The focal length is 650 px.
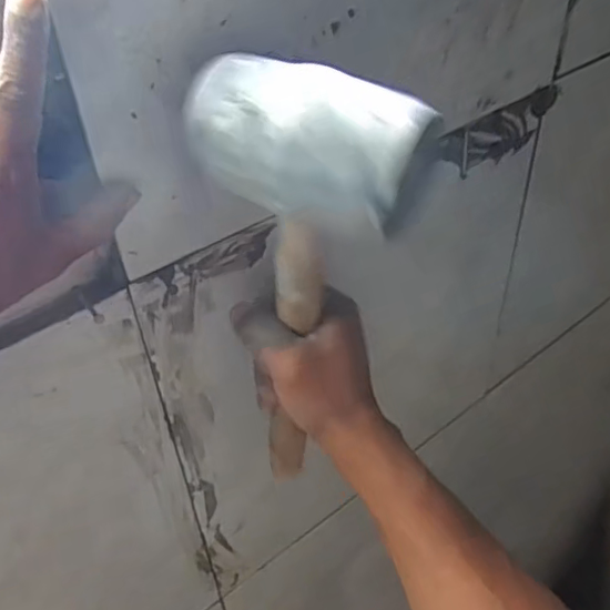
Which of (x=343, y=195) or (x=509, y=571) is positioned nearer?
(x=343, y=195)

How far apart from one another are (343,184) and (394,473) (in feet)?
0.580

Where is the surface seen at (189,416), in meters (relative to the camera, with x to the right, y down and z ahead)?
(-0.084, 0.081, 0.473)

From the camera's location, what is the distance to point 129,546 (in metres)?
0.502

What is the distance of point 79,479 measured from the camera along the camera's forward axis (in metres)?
0.435

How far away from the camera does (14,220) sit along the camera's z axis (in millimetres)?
288

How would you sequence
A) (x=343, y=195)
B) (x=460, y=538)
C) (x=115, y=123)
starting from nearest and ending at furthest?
(x=343, y=195) → (x=115, y=123) → (x=460, y=538)

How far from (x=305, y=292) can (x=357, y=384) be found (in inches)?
2.69

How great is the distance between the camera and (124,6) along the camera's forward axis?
300 millimetres

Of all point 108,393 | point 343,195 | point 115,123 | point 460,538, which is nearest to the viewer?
point 343,195

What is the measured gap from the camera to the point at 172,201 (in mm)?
366

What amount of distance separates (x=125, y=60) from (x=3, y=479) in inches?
10.09

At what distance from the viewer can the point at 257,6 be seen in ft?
1.113

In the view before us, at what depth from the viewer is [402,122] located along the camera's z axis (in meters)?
0.273

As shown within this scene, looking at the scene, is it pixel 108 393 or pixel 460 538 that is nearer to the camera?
pixel 460 538

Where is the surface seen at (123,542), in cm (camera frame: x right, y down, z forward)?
(-13.9, 18.2, 49.7)

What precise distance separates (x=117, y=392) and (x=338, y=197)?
8.39 inches

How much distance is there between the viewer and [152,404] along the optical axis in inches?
17.37

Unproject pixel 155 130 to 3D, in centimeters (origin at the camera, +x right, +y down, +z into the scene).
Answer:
(-7.8, -9.1, 33.9)

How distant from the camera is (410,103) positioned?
0.287m

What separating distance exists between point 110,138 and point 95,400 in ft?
0.553

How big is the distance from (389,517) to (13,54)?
0.977 ft
